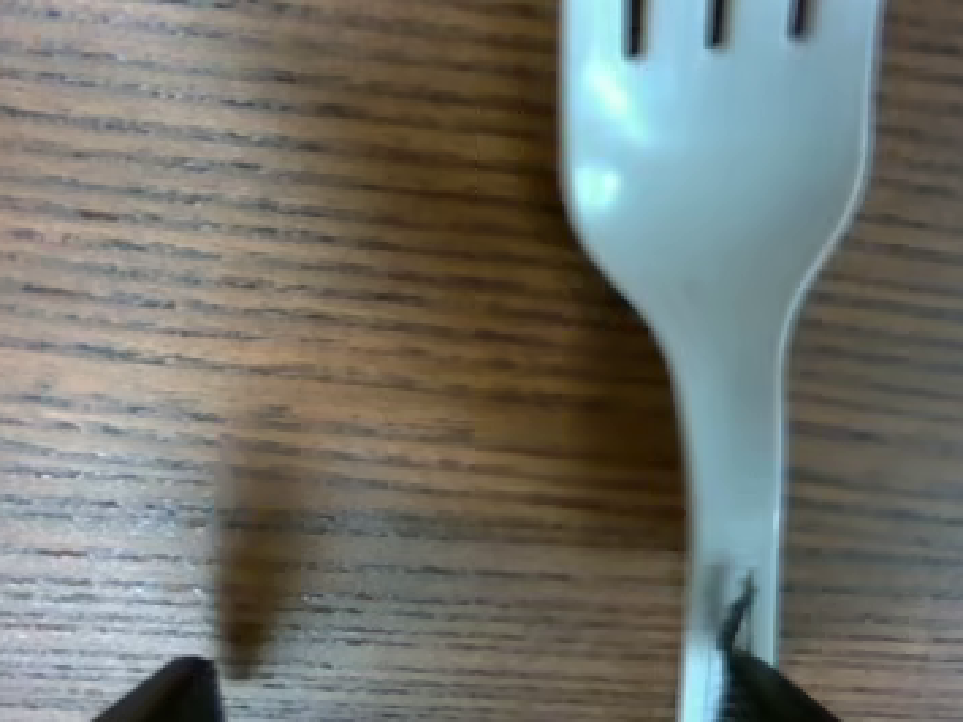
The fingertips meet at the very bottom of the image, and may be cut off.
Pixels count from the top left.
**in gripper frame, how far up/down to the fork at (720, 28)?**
67 mm up

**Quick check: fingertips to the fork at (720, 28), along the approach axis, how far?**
10 mm

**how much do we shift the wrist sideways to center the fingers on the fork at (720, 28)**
22 mm right

